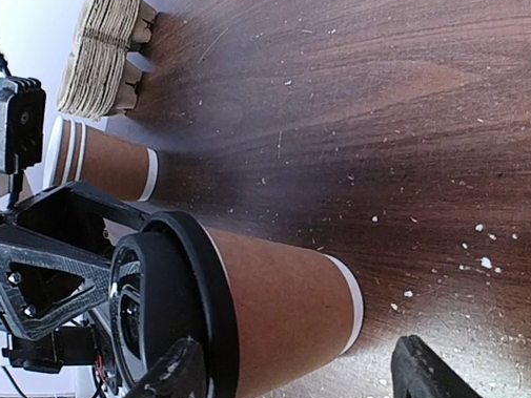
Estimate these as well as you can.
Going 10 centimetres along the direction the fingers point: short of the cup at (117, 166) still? Yes.
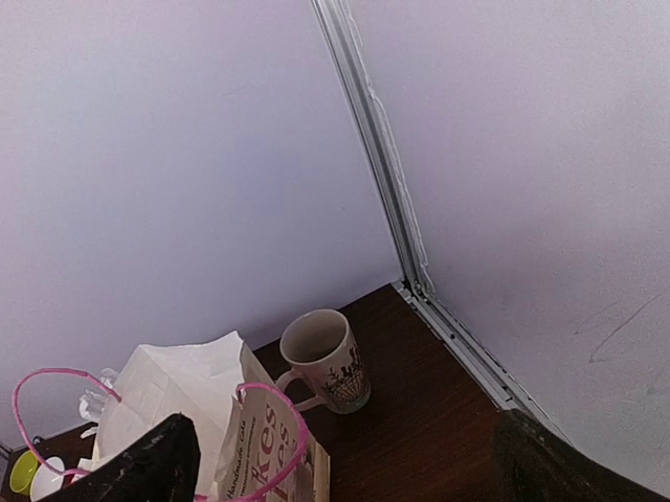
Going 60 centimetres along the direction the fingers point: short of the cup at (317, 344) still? No.
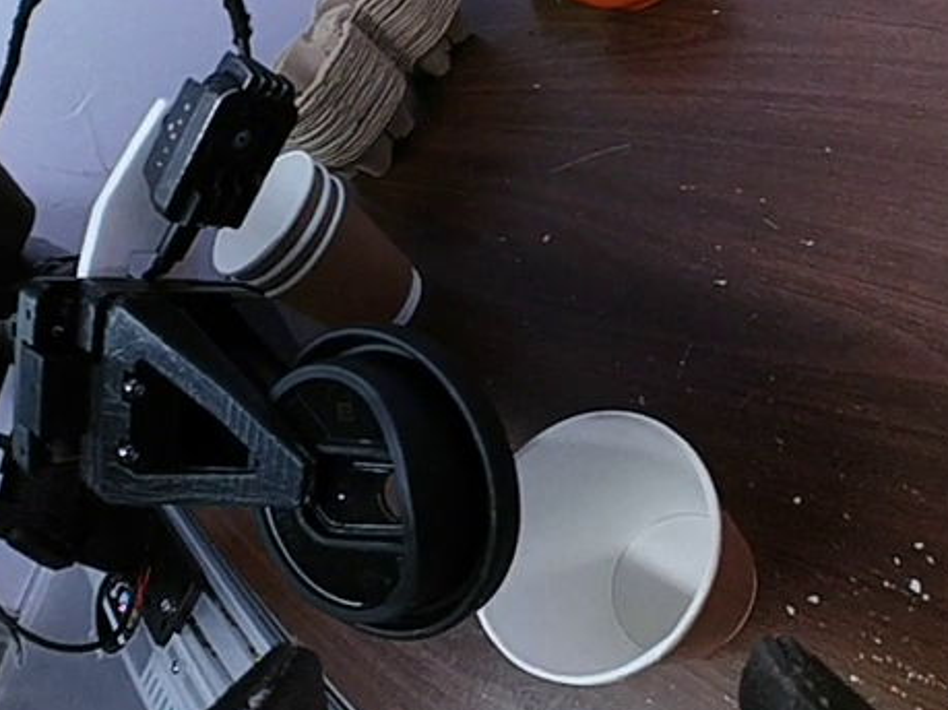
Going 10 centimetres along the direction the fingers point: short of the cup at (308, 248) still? Yes.
